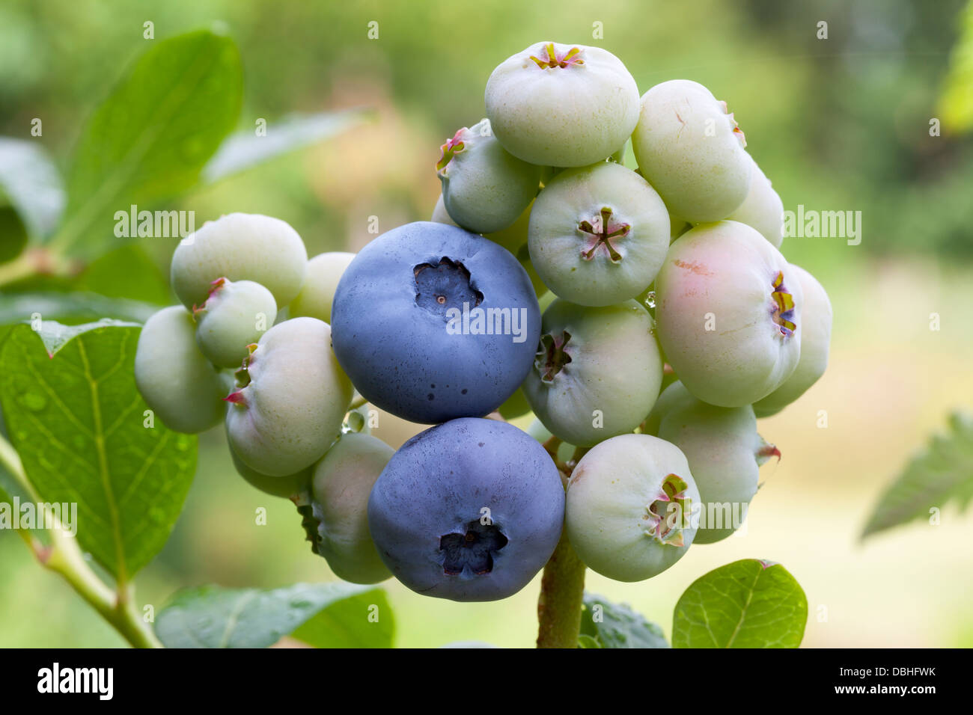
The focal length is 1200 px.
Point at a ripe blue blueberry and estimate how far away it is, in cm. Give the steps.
Pixel: (436, 323)
Endpoints: (334, 298), (535, 348)
Size in pixels = sqrt((535 - 334)**2 + (348 - 298)**2) = 207 px
Physical size ~ 1.5 cm
Depth = focal length * physical size / size in pixels = 1200 * 1.5 / 207 = 8.7 cm
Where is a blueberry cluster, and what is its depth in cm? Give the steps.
Pixel: (490, 348)
Endpoints: (169, 426), (801, 271)
Size in pixels = sqrt((801 - 169)**2 + (426 - 271)**2) = 651 px
Physical size ~ 4.9 cm
Depth = focal length * physical size / size in pixels = 1200 * 4.9 / 651 = 9.0 cm
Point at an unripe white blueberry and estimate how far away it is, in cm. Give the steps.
Pixel: (728, 314)
Endpoints: (712, 225), (743, 404)
Size in pixels = sqrt((743 - 712)**2 + (404 - 225)**2) = 182 px
Physical size ~ 1.4 cm
Depth = focal length * physical size / size in pixels = 1200 * 1.4 / 182 = 9.2 cm
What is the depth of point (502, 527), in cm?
8.7
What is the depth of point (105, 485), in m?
0.13
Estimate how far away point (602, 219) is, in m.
0.09
